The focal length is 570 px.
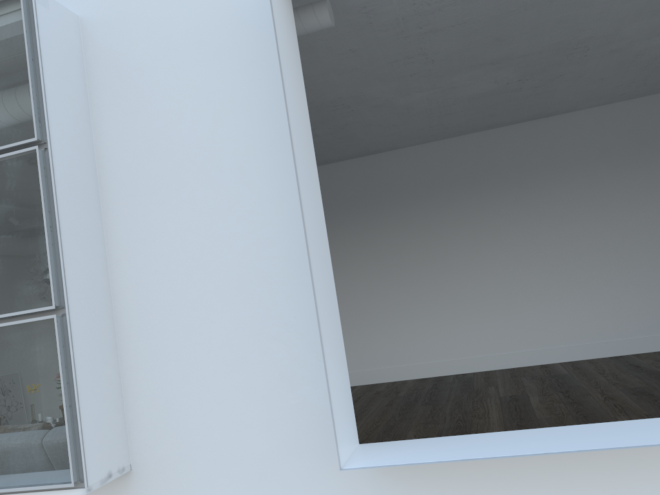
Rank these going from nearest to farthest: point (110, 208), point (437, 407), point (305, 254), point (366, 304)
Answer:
point (305, 254)
point (110, 208)
point (437, 407)
point (366, 304)

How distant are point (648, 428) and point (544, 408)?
3162 mm

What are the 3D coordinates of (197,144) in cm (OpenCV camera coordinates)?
(-65, -51, 282)

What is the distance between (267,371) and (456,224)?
5.66 m

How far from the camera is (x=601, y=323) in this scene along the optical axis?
7349 millimetres

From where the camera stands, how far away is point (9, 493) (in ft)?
8.56

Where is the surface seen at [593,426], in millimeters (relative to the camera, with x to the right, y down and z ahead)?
(1046, 709, 2265)

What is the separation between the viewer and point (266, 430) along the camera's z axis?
2656 mm

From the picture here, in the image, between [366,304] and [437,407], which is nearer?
[437,407]

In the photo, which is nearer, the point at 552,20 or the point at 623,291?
the point at 552,20

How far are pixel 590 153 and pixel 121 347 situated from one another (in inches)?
262

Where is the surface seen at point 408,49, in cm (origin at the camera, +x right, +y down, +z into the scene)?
(67, -167, 482)

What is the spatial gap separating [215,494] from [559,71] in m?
5.28

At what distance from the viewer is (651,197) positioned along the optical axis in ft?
23.9

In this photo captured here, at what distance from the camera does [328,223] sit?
27.4 feet

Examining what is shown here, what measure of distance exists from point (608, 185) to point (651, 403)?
11.5ft

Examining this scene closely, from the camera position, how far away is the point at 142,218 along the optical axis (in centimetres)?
288

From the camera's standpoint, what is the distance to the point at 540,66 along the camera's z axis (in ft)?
18.7

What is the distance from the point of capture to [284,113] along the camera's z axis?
2.72 meters

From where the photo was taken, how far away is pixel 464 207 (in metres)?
7.86

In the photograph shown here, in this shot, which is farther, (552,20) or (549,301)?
(549,301)

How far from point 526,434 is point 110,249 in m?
2.14

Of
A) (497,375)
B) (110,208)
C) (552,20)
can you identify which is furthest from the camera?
(497,375)
